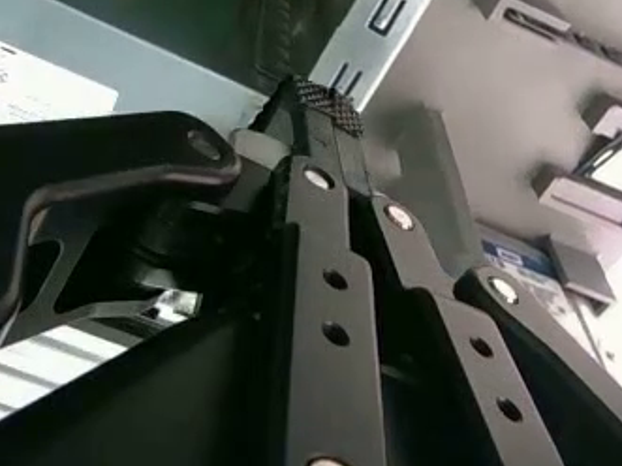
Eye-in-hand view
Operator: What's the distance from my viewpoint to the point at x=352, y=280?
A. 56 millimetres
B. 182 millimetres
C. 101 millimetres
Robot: C. 101 millimetres
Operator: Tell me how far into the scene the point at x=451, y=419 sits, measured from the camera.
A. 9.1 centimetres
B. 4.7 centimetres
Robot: A. 9.1 centimetres
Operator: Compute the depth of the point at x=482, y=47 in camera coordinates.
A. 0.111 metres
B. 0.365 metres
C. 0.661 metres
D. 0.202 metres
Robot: B. 0.365 metres
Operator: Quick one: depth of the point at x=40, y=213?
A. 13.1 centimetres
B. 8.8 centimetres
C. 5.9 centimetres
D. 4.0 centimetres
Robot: B. 8.8 centimetres
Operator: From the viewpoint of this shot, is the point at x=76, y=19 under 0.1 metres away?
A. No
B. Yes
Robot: A. No
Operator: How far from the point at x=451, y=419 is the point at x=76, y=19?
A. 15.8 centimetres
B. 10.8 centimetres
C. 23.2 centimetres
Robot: A. 15.8 centimetres
